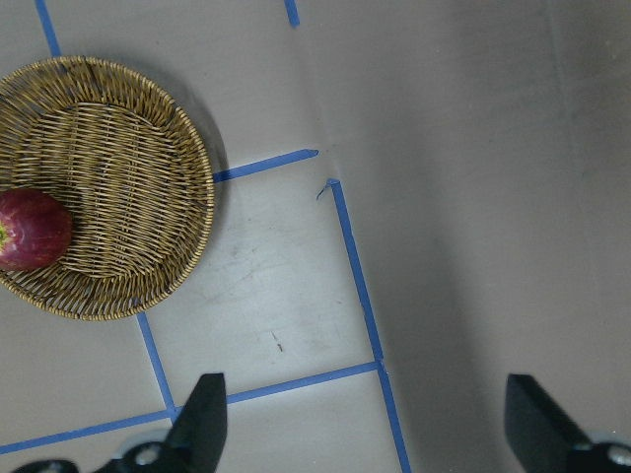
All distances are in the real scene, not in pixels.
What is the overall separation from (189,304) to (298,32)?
0.983ft

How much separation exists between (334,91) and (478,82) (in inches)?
5.56

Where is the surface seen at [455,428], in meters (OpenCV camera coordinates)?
(0.148, 0.212, 0.500)

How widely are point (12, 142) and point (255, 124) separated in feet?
0.799

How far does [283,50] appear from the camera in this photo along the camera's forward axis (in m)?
0.448

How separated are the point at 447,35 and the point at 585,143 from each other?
0.571 ft

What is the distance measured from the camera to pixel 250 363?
0.495 m

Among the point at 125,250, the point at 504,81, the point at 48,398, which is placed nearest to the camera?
the point at 504,81

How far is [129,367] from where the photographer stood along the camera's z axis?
1.639ft

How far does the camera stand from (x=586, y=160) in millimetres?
455

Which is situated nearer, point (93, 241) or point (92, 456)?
point (93, 241)

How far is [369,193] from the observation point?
46.6cm

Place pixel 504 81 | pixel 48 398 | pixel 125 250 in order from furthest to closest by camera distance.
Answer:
pixel 48 398 → pixel 125 250 → pixel 504 81

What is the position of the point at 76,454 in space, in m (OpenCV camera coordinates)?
(-0.277, 0.250, 0.517)

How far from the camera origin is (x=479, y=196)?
463 millimetres

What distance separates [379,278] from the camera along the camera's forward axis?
1.569 feet

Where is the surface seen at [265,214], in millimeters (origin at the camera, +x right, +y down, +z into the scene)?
(-56, -22, 472)

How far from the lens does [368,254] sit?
0.475 metres

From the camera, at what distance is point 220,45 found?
1.473 ft

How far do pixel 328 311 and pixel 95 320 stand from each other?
23.5cm

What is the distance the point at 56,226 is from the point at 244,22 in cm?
26.4

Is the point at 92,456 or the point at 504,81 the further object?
the point at 92,456
